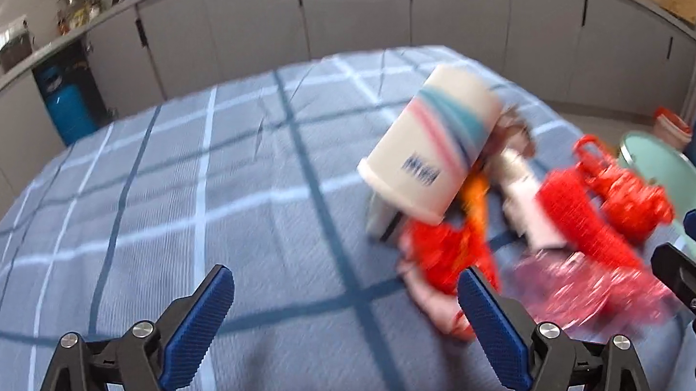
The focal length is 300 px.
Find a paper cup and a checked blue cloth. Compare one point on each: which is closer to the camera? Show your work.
Paper cup: pixel (422, 159), depth ≈ 15.7 cm
Checked blue cloth: pixel (323, 388), depth ≈ 13.1 cm
Compare the depths: 13.1 < 15.7
Answer: checked blue cloth
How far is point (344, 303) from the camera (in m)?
0.170
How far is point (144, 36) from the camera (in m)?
1.056
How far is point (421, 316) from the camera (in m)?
0.158
